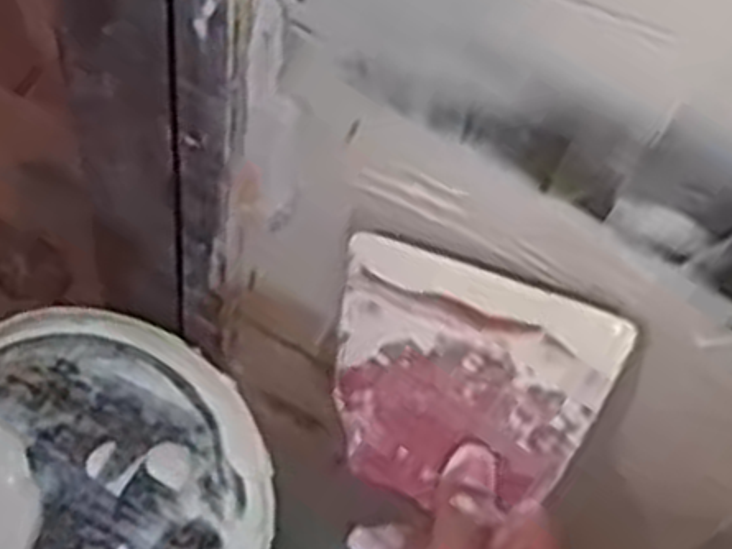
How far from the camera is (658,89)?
443mm

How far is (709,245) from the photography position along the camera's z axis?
1.644 feet

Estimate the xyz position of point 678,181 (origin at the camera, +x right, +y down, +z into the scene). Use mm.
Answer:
(109, -34, 481)

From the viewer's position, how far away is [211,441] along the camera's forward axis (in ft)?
1.699

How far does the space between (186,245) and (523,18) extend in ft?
1.161

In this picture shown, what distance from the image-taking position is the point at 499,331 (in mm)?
559

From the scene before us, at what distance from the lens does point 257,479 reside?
20.14 inches

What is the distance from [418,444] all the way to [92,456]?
14.9 cm

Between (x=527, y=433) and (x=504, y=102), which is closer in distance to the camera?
(x=504, y=102)

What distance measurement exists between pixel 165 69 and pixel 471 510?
249 mm

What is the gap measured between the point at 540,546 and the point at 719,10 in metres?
0.245

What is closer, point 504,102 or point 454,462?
point 504,102

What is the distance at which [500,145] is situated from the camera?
0.513 metres

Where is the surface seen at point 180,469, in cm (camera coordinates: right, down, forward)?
(-7.5, 7.8, 51.1)

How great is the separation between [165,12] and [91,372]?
166mm

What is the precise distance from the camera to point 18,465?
1.601 ft

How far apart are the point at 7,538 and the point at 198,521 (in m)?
0.076

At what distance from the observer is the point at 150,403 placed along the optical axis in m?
0.514

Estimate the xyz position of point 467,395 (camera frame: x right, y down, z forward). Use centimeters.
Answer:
(4.1, 5.1, 56.6)

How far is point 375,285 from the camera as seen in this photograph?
0.579m
